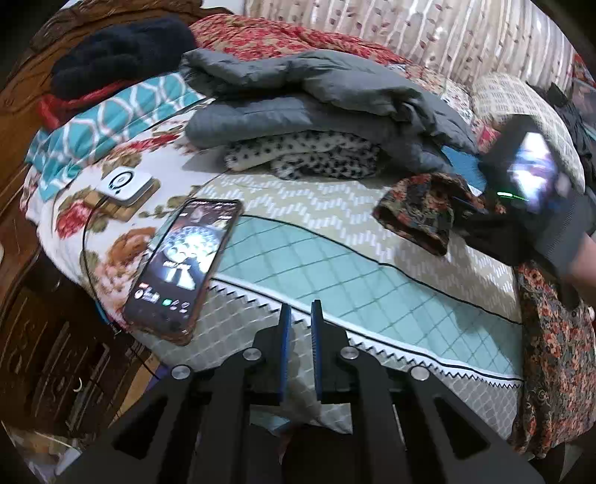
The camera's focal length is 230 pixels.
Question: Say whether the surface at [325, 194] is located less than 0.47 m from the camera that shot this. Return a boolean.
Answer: True

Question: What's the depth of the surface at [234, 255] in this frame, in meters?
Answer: About 0.202 m

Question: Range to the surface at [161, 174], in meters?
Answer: About 0.282 m

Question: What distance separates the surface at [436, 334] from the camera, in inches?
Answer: About 6.9 in

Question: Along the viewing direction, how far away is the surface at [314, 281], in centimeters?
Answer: About 19.6 cm

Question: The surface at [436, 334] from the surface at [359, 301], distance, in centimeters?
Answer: About 8.4 cm

